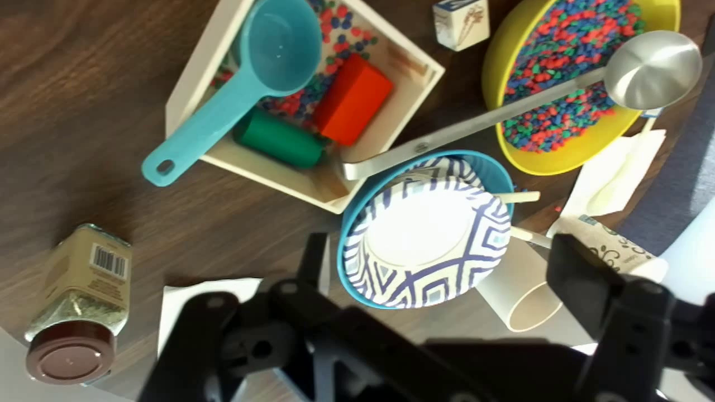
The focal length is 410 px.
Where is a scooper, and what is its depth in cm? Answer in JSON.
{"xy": [649, 74], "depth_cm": 33.9}
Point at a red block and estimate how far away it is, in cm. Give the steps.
Position in the image: (348, 106)
Edges: (327, 137), (373, 67)
Size in the image = √((373 − 327)² + (137 − 67)²) = 84 px
True size ≈ 6.1 cm
Depth = focal length × true size / size in the image = 410 × 6.1 / 84 = 29.8 cm
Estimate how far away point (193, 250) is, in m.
0.36
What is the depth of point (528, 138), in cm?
37.2
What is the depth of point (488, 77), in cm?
33.4
